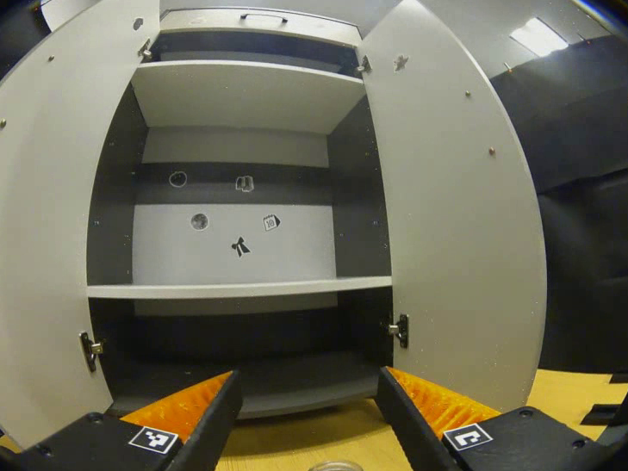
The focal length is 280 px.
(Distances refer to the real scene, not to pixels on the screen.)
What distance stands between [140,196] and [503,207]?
64.3 cm

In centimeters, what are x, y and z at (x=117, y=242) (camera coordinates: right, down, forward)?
(-35.7, 0.7, 41.6)

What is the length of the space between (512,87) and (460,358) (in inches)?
51.60

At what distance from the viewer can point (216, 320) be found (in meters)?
0.538

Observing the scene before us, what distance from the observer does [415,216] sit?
0.370 m

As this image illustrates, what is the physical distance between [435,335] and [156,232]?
0.563 meters

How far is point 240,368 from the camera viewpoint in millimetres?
486

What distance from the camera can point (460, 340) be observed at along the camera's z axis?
0.913ft

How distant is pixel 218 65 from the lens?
0.379 metres

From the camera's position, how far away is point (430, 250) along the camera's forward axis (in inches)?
13.50

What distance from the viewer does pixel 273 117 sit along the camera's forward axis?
1.953 ft

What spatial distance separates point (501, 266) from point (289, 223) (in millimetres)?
481

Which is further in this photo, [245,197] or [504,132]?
[245,197]

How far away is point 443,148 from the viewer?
31.0cm

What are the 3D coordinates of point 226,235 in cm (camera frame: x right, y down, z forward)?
(-19.1, -0.2, 58.7)

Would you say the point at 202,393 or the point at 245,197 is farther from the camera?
the point at 245,197

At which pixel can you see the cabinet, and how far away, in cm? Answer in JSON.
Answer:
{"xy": [241, 287], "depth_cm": 33.1}
